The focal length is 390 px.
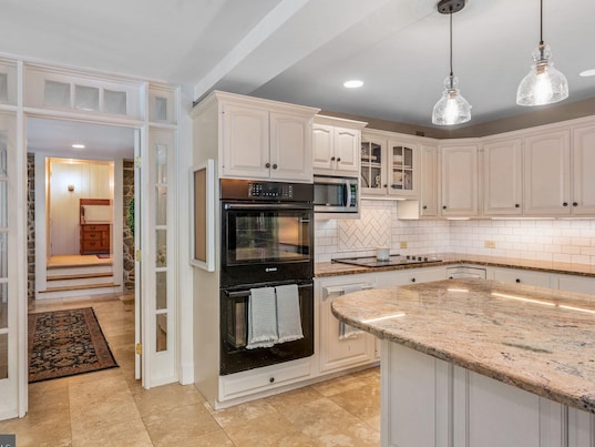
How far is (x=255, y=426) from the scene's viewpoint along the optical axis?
262 centimetres

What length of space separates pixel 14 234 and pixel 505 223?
470 cm

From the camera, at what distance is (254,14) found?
2183 millimetres

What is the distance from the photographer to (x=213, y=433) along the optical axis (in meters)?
2.54

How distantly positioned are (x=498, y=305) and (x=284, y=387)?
74.8 inches

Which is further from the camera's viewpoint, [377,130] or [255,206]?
[377,130]

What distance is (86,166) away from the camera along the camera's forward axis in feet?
30.6

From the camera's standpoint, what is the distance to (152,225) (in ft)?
10.6

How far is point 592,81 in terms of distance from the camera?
3.32 meters

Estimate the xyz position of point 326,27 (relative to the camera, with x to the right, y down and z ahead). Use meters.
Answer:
(0.15, -1.04, 2.07)

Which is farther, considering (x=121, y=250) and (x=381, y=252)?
(x=121, y=250)

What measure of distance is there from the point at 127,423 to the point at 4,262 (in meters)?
1.42

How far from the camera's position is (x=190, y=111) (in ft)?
10.9

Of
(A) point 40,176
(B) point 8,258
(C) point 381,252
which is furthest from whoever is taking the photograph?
(A) point 40,176

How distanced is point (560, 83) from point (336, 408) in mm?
2426

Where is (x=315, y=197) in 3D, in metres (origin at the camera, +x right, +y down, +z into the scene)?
(0.16, -0.23, 3.50)

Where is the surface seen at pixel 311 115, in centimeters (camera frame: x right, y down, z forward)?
(11, -86, 312)

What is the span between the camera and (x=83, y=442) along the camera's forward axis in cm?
242

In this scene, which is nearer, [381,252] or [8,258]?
[8,258]

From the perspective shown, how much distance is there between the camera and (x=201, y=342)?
10.3 feet

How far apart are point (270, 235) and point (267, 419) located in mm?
1288

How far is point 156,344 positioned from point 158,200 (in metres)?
1.21

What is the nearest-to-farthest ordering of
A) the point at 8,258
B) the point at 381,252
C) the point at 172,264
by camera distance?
the point at 8,258, the point at 172,264, the point at 381,252
